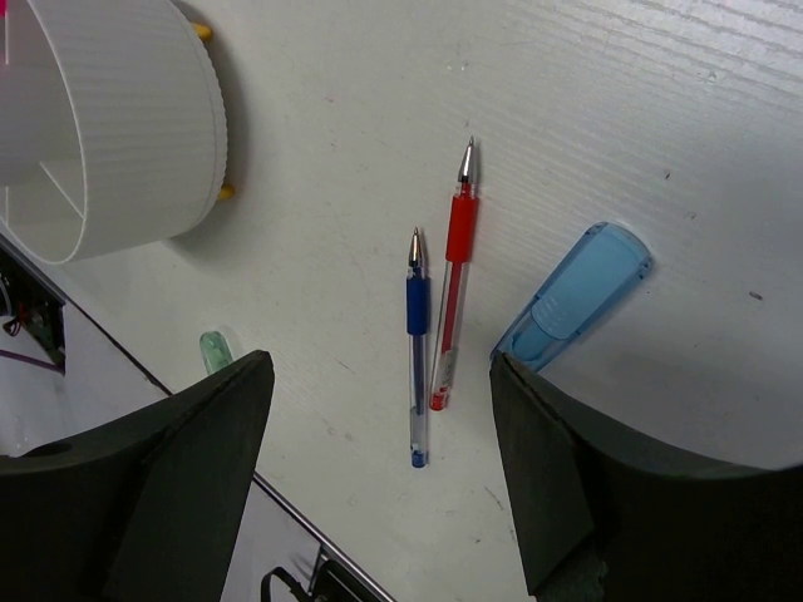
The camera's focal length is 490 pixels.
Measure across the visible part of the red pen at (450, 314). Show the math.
Physical size ≈ 13.7 cm
Edge pixels: (439, 410), (472, 139)
Size in pixels = √((472 − 439)² + (410 − 139)²) = 273 px
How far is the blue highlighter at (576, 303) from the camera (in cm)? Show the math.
Physical size ≈ 2.5 cm
Edge pixels: (547, 279), (596, 320)
Size in pixels = √((596 − 547)² + (320 − 279)²) = 64 px
Depth = focal length × physical size / size in pixels = 490 × 2.5 / 64 = 19.1 cm
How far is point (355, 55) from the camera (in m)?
0.23
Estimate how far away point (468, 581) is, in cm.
29.9
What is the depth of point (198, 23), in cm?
28.0
